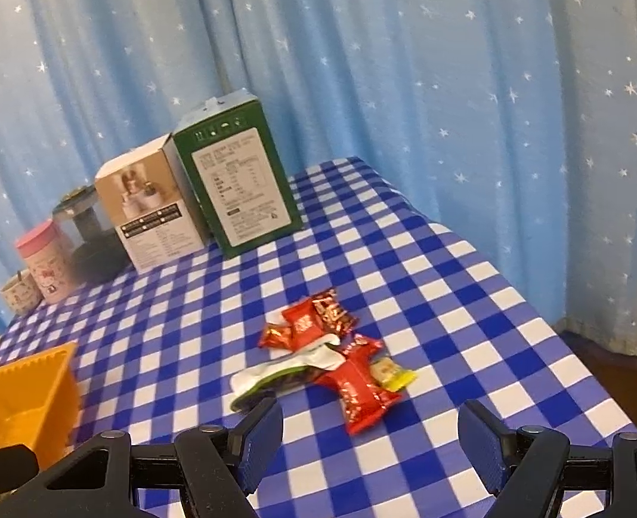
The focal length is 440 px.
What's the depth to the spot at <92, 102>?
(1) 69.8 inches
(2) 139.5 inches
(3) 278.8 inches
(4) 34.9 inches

(4) 34.9 inches

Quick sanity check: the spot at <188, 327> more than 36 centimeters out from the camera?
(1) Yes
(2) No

(1) Yes

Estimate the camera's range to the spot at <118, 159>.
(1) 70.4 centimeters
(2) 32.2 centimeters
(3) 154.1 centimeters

(1) 70.4 centimeters

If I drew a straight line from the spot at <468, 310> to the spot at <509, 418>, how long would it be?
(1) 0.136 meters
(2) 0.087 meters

(1) 0.136 meters

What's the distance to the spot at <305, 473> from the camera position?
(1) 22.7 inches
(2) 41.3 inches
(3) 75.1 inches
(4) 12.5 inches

(4) 12.5 inches

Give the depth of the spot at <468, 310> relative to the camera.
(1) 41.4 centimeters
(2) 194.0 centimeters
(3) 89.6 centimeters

(1) 41.4 centimeters

